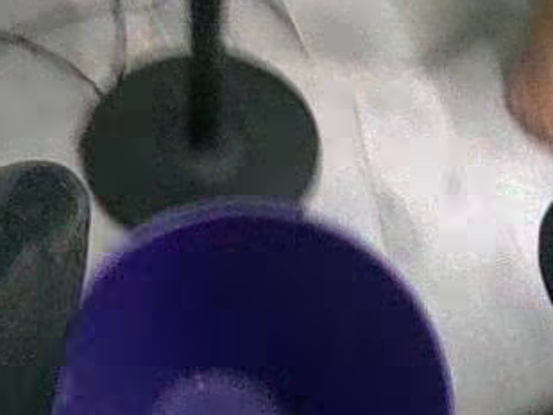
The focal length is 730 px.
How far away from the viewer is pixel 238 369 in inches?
30.08

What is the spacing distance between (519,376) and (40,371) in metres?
0.826

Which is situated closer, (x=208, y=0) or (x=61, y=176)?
(x=61, y=176)

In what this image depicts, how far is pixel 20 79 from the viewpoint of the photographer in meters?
0.912

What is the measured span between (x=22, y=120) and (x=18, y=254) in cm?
87.0

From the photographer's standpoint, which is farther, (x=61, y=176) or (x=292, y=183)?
(x=292, y=183)

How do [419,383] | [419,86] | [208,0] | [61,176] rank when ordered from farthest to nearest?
1. [419,86]
2. [208,0]
3. [419,383]
4. [61,176]

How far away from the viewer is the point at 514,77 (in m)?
0.999

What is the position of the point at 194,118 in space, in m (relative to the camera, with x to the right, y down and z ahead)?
(-0.094, -0.101, 0.835)

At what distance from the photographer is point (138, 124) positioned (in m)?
0.885

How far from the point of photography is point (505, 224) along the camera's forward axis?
916 millimetres

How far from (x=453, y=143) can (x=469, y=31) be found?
0.200m

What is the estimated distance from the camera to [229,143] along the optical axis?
891 mm

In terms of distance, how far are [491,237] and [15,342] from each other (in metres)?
0.882

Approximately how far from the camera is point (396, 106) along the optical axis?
97.1 centimetres

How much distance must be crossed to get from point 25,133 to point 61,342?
2.756ft

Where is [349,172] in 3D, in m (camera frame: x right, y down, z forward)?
(0.092, -0.043, 0.915)

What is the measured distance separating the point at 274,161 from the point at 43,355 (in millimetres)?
808

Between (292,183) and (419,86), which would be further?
(419,86)

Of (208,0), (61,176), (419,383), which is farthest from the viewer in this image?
(208,0)

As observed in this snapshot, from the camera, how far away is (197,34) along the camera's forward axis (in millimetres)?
723

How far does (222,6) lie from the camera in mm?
704

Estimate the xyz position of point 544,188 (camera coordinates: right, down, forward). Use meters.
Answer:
(0.348, -0.024, 0.946)
